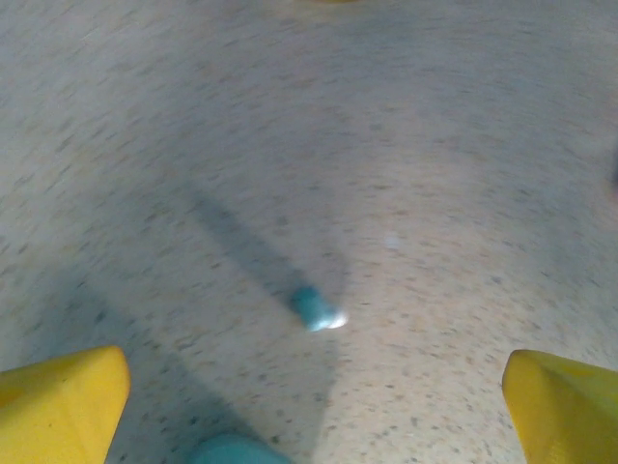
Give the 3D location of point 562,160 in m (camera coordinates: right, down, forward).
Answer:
(0.182, -0.051, 0.267)

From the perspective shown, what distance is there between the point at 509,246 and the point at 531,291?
0.102 ft

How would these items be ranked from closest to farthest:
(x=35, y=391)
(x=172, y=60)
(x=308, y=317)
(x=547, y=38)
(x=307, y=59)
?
(x=35, y=391)
(x=308, y=317)
(x=172, y=60)
(x=307, y=59)
(x=547, y=38)

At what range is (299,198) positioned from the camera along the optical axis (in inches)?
8.03

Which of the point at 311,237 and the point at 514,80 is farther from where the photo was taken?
the point at 514,80

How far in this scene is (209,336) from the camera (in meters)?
0.176

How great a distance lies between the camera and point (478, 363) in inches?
8.36

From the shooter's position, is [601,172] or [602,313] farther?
[601,172]

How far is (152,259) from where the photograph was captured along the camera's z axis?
176 mm

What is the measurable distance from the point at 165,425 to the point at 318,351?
0.076 meters

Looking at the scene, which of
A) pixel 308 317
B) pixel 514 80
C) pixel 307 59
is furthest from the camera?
pixel 514 80

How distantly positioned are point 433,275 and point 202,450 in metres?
0.147

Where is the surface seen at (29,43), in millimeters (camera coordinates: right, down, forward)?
(-137, -91, 182)

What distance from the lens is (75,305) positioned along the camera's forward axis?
0.535ft

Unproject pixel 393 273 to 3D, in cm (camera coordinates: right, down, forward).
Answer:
(4.7, 2.3, 21.0)

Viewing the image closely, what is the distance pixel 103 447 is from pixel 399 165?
0.195 metres

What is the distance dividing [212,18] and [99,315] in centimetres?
17.0

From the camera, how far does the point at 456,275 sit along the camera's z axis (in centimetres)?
22.1

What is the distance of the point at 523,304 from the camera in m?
0.230

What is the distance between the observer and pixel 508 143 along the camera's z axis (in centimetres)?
25.6

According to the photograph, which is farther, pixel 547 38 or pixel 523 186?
pixel 547 38

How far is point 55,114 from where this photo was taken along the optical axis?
178 mm

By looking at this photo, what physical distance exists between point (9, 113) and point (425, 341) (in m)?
0.236
